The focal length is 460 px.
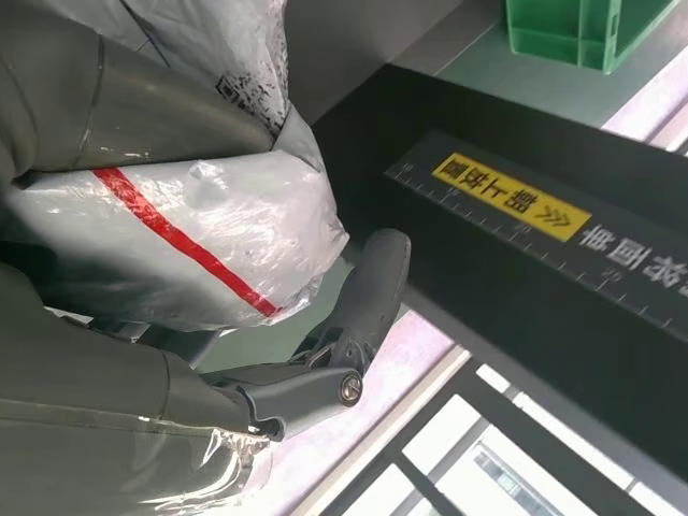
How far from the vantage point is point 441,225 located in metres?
0.279

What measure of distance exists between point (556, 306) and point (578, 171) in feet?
0.303

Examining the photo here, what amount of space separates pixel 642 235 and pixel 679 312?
1.76 inches

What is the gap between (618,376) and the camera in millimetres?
202

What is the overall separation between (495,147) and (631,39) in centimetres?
32.7

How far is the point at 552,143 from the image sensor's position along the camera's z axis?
293 millimetres

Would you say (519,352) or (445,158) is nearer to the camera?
(519,352)

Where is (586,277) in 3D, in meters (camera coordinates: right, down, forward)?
(0.118, 0.010, 0.233)

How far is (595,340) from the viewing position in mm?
214

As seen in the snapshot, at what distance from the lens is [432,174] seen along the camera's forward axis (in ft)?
1.007

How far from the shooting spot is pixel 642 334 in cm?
20.9

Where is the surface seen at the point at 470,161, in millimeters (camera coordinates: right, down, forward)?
(81, -62, 304)

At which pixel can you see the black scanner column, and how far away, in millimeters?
(592, 247), 242 millimeters

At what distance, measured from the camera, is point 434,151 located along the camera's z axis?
320 mm

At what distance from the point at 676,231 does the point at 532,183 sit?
75mm

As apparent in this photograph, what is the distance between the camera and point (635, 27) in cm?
50.5

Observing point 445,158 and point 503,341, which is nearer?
point 503,341

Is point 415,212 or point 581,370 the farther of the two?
point 415,212
